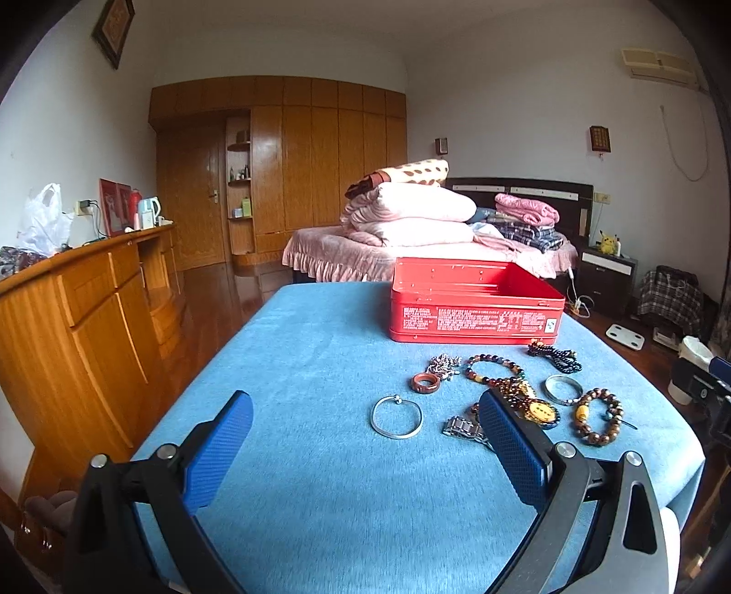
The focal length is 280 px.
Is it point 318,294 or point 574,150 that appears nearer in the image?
point 318,294

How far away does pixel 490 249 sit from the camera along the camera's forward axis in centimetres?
142.8

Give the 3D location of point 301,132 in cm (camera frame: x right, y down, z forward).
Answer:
(-81.8, -227.3, 298.7)

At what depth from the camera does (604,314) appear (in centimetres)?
160.5

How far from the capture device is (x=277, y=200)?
3.179m

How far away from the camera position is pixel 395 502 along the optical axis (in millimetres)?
154

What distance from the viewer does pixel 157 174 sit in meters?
2.681

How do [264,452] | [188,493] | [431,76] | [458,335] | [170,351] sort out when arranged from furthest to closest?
1. [431,76]
2. [170,351]
3. [458,335]
4. [264,452]
5. [188,493]

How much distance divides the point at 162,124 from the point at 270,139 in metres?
1.547

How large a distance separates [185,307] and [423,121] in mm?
3788

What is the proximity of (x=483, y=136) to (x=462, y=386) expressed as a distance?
336.0cm

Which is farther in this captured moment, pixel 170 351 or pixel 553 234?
pixel 553 234

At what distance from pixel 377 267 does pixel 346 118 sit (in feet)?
10.233

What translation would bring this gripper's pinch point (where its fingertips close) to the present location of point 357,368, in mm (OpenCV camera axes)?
(-9, 30, 181)

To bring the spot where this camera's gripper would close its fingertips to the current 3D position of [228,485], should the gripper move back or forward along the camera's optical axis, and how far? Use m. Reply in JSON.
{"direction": "forward", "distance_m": 0.028}

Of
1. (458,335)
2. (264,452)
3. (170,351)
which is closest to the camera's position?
(264,452)

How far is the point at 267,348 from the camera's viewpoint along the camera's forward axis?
354mm

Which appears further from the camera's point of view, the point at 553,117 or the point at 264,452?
the point at 553,117

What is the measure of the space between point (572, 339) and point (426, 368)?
0.253m

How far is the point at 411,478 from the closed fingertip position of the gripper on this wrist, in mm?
101

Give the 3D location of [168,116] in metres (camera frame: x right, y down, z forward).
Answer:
(-2.357, -2.331, 2.108)

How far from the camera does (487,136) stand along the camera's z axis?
252.5 centimetres

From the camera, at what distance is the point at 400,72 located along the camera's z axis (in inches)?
125.48

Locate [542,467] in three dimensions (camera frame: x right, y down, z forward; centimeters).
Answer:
(4.9, 4.3, 5.7)

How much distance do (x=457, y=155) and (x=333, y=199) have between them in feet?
5.638

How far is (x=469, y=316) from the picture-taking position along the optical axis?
13.33 inches

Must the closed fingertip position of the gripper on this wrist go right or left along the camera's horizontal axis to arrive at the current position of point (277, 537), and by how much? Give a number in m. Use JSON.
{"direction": "left", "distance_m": 0.054}
